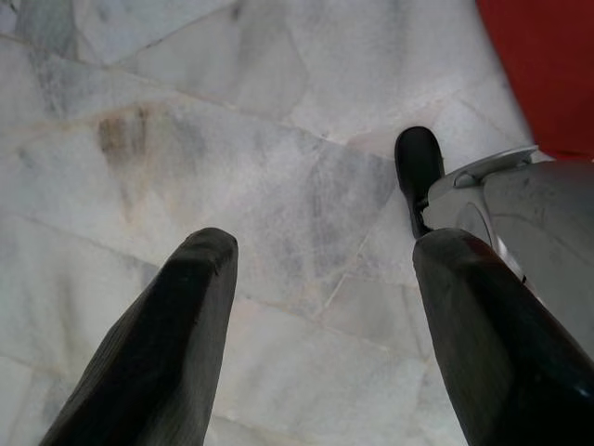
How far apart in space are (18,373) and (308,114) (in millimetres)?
796

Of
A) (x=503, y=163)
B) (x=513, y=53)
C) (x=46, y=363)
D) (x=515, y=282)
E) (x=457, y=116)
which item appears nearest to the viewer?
(x=515, y=282)

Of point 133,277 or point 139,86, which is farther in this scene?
point 133,277

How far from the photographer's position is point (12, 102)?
0.66m

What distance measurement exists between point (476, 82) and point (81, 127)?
0.66 m

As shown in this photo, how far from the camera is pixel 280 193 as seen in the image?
62.8 cm

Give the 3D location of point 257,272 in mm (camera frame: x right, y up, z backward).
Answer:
(-73, -87, -657)

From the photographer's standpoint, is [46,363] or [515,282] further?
[46,363]

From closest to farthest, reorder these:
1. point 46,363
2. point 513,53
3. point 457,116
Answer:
point 513,53 → point 457,116 → point 46,363

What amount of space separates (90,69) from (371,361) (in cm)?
69.4

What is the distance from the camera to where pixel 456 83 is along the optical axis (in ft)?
1.84

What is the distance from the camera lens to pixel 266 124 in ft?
2.00

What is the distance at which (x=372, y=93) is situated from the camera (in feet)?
1.90

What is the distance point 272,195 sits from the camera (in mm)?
630

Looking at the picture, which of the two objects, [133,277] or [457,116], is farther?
[133,277]

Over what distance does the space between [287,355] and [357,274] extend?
0.20 meters

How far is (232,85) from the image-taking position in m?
0.60

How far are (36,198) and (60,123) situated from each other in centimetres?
15.1

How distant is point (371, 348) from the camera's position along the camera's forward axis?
0.65m

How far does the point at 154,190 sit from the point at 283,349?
1.195 feet

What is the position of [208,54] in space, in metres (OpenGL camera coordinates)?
(-0.146, 0.269, -0.598)

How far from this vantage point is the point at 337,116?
1.944 ft

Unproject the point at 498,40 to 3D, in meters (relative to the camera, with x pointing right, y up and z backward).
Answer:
(0.278, 0.254, -0.520)
